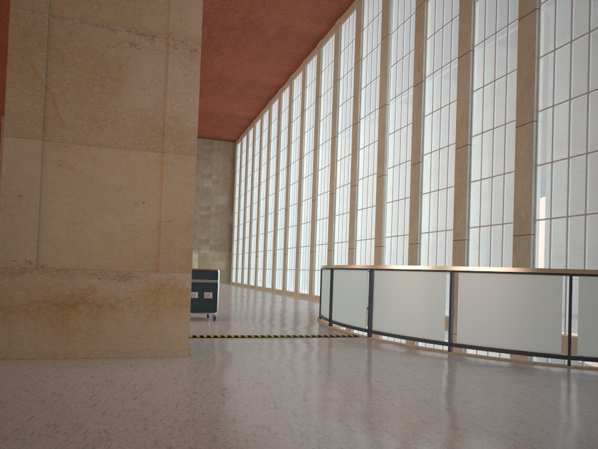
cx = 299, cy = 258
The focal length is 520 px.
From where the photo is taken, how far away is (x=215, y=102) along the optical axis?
161 ft

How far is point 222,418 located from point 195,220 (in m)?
58.6

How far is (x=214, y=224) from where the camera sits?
207ft

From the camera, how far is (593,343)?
9.23 metres

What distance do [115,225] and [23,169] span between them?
5.36 feet

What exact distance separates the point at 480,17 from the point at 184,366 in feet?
56.5

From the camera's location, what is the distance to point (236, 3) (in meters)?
30.7

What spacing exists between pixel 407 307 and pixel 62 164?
24.4ft

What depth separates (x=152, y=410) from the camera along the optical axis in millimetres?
5573

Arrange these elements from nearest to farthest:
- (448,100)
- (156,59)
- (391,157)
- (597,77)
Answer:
1. (156,59)
2. (597,77)
3. (448,100)
4. (391,157)

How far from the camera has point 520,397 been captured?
6804mm

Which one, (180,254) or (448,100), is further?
(448,100)

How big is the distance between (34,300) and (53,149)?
2.46 metres

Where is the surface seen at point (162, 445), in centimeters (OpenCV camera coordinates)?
(-118, 162, 449)

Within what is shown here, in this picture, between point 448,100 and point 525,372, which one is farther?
point 448,100

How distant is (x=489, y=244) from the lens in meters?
17.9

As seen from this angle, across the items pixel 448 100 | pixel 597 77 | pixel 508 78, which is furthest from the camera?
pixel 448 100

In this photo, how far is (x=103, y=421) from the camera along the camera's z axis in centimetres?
512

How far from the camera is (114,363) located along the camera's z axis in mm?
8115

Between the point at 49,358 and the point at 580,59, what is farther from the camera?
the point at 580,59

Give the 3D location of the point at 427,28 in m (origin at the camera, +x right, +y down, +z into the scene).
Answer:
(5.54, -9.90, 22.31)

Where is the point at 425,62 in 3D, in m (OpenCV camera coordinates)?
(5.46, -8.46, 22.32)

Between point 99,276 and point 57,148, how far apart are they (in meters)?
2.19
